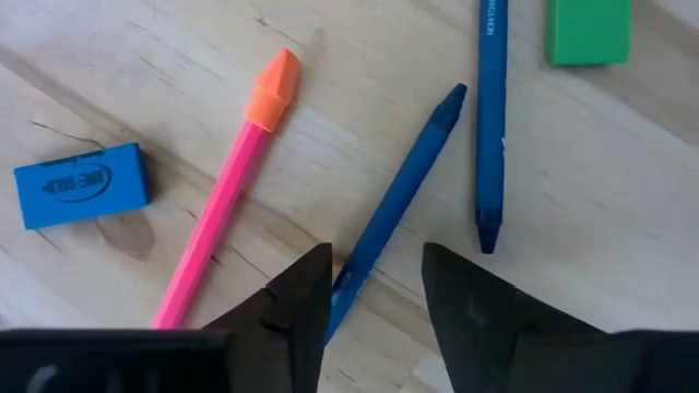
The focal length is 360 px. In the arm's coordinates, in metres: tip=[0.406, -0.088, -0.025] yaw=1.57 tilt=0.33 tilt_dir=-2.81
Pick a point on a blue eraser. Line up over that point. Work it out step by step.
Blue eraser: pixel (81, 185)
Where the gripper would land: (384, 261)
Error right in the picture: about -0.086 m
Error up in the picture: about 0.024 m
Picture right, in the arm's axes = (cos(yaw), sin(yaw)) = (cos(1.57), sin(1.57)) = (0.001, 1.000)
Picture up, in the arm's axes = (-sin(yaw), cos(yaw)) = (-1.000, 0.001)
Move = error right * picture right + error up * picture up = -0.086 * (0.001, 1.000) + 0.024 * (-1.000, 0.001) = (-0.024, -0.086) m
New position = tip + move = (0.406, -0.088) + (-0.024, -0.086) = (0.382, -0.174) m
Length of the move = sqrt((-0.024)^2 + (-0.086)^2) = 0.089 m
Lined up before the move (within 0.02 m)? 0.089 >= 0.02, so no
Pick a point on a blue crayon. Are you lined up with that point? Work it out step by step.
Blue crayon: pixel (395, 207)
Where the gripper would land: (384, 261)
Error right in the picture: about 0.004 m
Error up in the picture: about 0.017 m
Picture right, in the arm's axes = (cos(yaw), sin(yaw)) = (cos(1.57), sin(1.57)) = (0.001, 1.000)
Picture up, in the arm's axes = (-sin(yaw), cos(yaw)) = (-1.000, 0.001)
Move = error right * picture right + error up * picture up = 0.004 * (0.001, 1.000) + 0.017 * (-1.000, 0.001) = (-0.017, 0.004) m
New position = tip + move = (0.406, -0.088) + (-0.017, 0.004) = (0.389, -0.084) m
Length of the move = sqrt((-0.017)^2 + 0.004^2) = 0.017 m
Lined up (within 0.02 m)? 0.017 < 0.02, so yes
